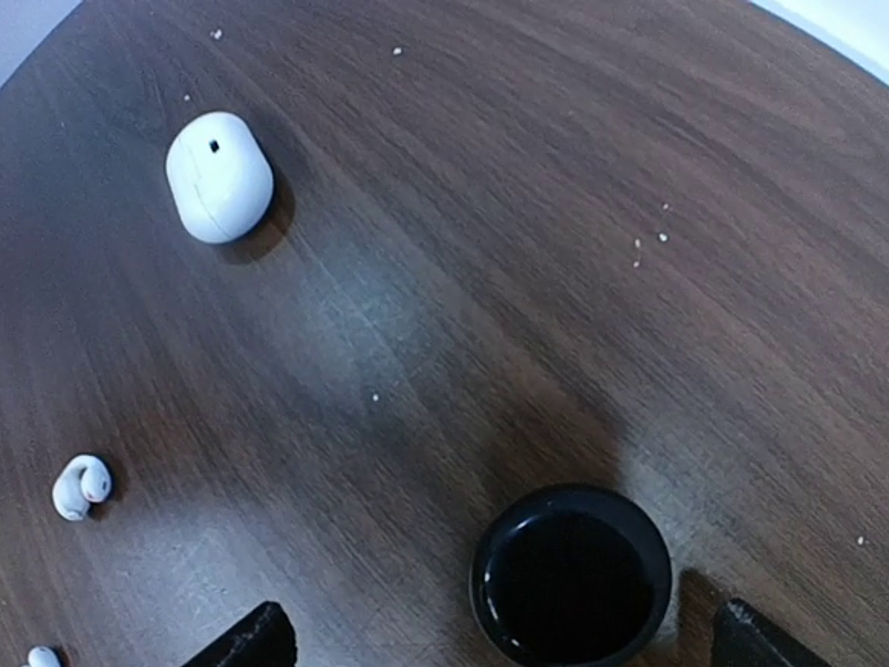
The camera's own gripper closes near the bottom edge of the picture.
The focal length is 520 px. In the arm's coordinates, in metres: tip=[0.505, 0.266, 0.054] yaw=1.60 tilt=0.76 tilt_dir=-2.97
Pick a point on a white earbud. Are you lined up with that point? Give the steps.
White earbud: at (83, 482)
Going straight down, the gripper lands at: (513, 627)
Gap right in the picture ≈ -0.161 m
Gap up in the picture ≈ 0.032 m
Picture right, in the arm's axes = (cos(yaw), sin(yaw)) = (cos(1.60), sin(1.60)) = (-0.029, 1.000)
Picture up, in the arm's axes = (-sin(yaw), cos(yaw)) = (-1.000, -0.029)
Move = gap right × picture right + gap up × picture up = -0.161 × (-0.029, 1.000) + 0.032 × (-1.000, -0.029) = (-0.027, -0.162) m
Goal = tip + move = (0.505, 0.266) + (-0.027, -0.162) = (0.478, 0.104) m
Distance to move = √((-0.027)² + (-0.162)²) = 0.164 m
Lined up (within 0.02 m)? 0.164 ≥ 0.02, so no
